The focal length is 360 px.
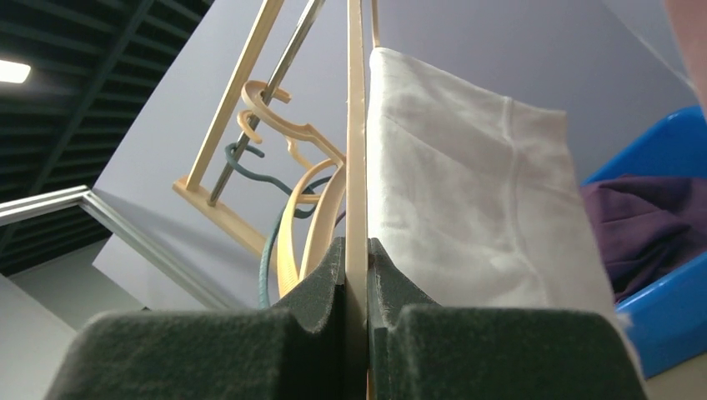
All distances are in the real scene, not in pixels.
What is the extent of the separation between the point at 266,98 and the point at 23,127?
2.84m

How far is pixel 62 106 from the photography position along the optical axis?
2.40m

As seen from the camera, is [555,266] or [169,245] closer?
[555,266]

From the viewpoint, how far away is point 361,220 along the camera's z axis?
11.5 cm

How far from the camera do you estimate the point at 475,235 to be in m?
0.21

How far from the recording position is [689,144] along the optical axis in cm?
54.7

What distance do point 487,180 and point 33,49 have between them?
2804 millimetres

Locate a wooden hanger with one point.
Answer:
(356, 125)

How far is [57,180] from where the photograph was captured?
2.68 m

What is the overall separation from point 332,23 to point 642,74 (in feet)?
2.04

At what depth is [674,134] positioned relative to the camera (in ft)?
1.81

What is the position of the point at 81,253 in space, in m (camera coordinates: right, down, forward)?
(-2.668, 0.455, 3.421)

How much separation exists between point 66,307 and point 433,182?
3.77 m

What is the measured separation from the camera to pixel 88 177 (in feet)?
9.61

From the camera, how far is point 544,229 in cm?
23.2

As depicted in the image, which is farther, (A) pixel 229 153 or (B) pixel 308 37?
(B) pixel 308 37

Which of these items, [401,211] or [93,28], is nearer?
[401,211]

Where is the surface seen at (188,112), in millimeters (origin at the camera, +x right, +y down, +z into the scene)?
(-398, -217, 830)
